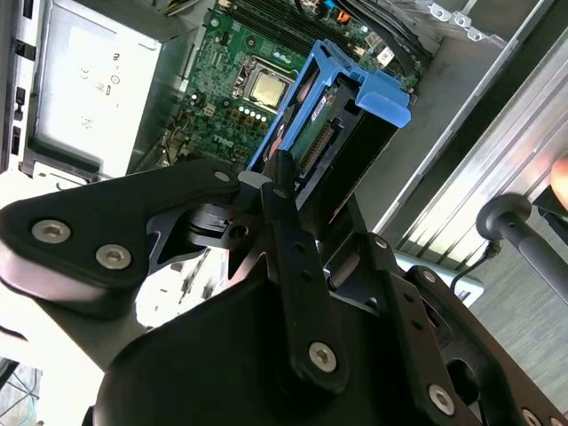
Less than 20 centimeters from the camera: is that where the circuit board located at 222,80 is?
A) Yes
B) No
B) No
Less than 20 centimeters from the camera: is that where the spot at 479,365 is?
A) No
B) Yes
B) Yes
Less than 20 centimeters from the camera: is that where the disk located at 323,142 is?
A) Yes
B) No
A) Yes
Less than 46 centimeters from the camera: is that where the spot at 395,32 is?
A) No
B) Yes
B) Yes
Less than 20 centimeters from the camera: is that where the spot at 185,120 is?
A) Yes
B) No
B) No
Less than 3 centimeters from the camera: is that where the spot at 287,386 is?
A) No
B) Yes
A) No
